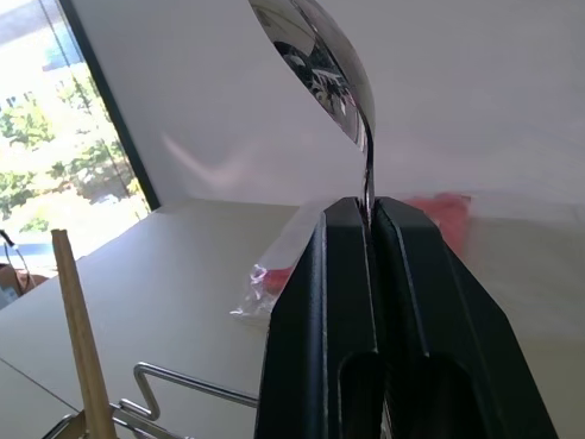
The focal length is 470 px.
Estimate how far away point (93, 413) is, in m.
0.21
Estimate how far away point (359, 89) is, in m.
0.10
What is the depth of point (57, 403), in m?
0.46
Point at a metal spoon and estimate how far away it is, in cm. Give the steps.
Pixel: (301, 30)
Opposite edges: (310, 92), (361, 65)
Size in pixels = √((361 - 310)² + (92 - 65)²) = 58 px
Actual size ≈ 1.3 cm
Depth = focal length × actual size / size in pixels = 470 × 1.3 / 58 = 10.5 cm
